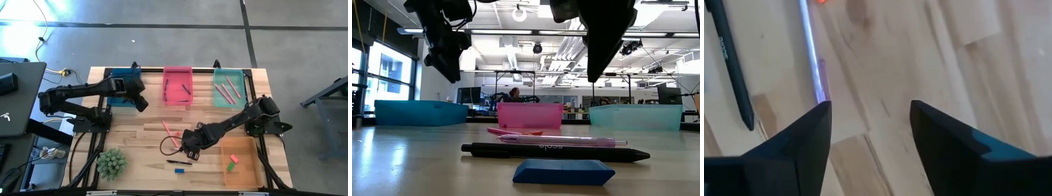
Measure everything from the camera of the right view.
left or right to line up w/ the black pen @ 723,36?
left
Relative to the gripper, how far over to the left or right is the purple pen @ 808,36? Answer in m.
left: 0.047 metres
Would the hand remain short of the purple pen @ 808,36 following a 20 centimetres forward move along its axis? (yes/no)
no
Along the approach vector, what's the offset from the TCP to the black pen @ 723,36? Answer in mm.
84 millimetres
